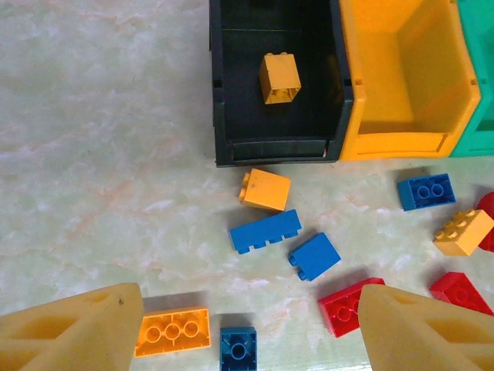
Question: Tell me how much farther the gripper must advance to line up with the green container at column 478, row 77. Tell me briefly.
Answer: Looks like 22.7 cm.

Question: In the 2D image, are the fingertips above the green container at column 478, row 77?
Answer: No.

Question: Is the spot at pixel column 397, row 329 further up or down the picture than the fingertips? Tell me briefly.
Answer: The spot at pixel column 397, row 329 is further down in the picture.

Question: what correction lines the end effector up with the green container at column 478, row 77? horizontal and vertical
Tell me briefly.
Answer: Shift it 20.9 cm to the right and 2.4 cm up.

